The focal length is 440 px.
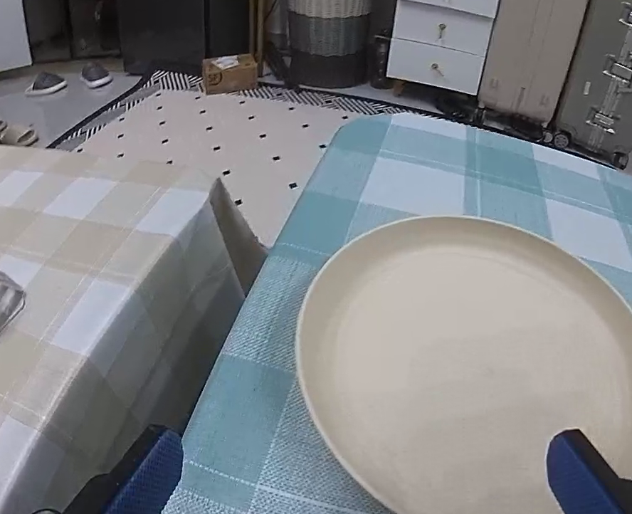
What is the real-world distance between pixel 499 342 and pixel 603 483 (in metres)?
0.200

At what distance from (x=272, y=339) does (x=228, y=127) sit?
1563 millimetres

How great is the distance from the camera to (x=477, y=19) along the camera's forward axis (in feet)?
5.111

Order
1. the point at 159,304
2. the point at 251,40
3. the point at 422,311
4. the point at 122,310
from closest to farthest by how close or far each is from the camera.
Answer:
1. the point at 422,311
2. the point at 122,310
3. the point at 159,304
4. the point at 251,40

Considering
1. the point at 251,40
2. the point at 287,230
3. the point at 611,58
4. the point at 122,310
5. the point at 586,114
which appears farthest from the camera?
the point at 251,40

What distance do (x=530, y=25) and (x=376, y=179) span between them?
161.8 cm

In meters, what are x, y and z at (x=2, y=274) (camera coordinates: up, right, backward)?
(-0.010, -0.390, -0.439)

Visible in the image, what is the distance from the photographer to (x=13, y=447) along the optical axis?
289 mm

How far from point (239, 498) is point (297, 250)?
0.185 metres

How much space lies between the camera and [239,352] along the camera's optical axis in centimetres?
25.6

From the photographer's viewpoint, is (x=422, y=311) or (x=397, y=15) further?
(x=397, y=15)

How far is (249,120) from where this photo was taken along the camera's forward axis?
5.665ft

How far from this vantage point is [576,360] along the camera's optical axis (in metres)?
0.246

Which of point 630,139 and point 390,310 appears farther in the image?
point 630,139

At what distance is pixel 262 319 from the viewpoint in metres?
0.276

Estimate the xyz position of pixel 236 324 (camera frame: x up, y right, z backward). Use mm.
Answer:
(-42, -51, -273)

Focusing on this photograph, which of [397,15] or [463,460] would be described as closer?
[463,460]

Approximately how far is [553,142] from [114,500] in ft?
6.848

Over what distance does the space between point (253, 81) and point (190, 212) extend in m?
1.660

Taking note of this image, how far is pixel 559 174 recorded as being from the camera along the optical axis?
0.446m

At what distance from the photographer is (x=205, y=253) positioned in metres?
0.556

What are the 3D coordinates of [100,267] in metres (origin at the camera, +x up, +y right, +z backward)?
(-0.006, -0.244, -0.453)

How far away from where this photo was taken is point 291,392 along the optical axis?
237 millimetres
